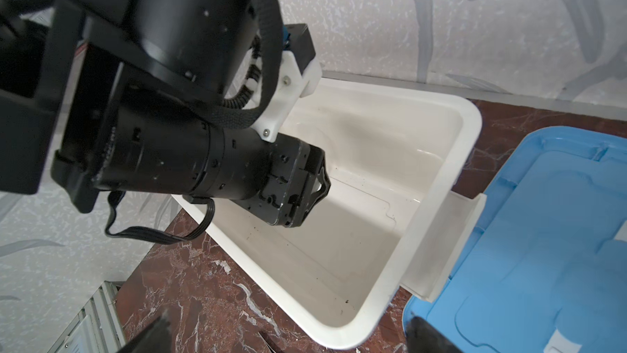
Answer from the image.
Q: From the big white plastic bin at x=383, y=236, is the blue rectangular lid down or up in the frame?
A: down
Q: Measured against the big white plastic bin at x=383, y=236, does the blue rectangular lid sit left or right in the frame?
A: right
